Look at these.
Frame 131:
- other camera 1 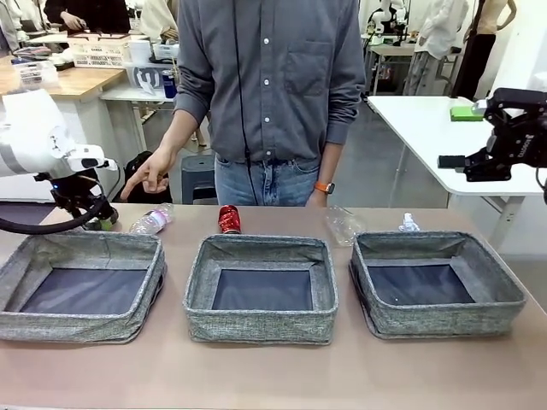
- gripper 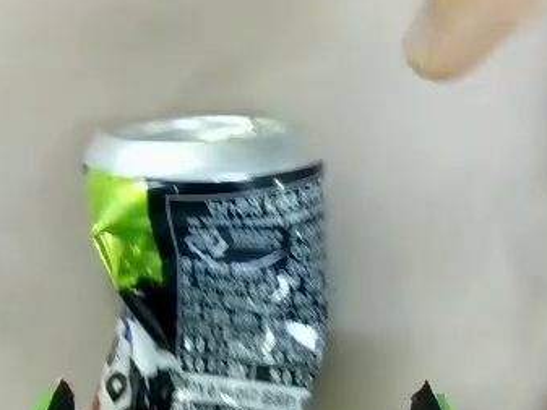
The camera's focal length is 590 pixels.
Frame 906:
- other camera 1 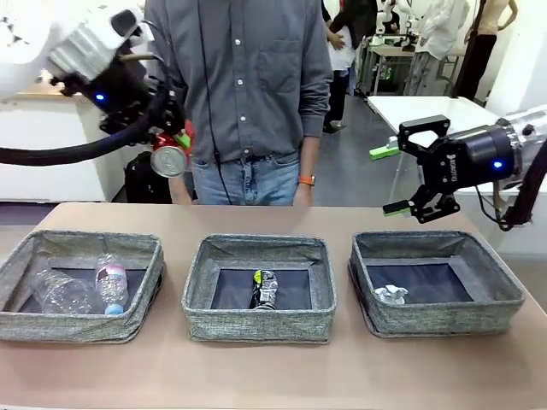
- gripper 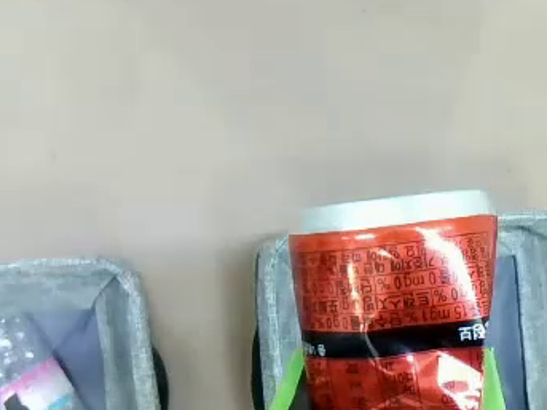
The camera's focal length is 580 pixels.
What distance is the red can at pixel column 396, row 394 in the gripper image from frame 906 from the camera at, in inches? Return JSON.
{"answer_in": 4.5}
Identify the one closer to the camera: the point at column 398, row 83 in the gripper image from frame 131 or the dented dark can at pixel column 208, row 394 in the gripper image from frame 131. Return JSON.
{"answer": "dented dark can at pixel column 208, row 394 in the gripper image from frame 131"}
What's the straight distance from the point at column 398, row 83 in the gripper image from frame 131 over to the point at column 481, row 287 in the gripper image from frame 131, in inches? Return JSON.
{"answer_in": 2.5}
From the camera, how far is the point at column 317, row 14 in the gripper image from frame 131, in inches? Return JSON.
{"answer_in": 5.8}
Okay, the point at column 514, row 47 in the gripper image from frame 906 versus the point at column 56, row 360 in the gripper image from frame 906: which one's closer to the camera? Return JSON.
{"answer": "point at column 56, row 360 in the gripper image from frame 906"}
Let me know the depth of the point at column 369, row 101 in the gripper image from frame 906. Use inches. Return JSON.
{"answer_in": 20.0}
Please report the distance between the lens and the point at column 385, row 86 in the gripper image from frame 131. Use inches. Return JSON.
{"answer_in": 6.0}
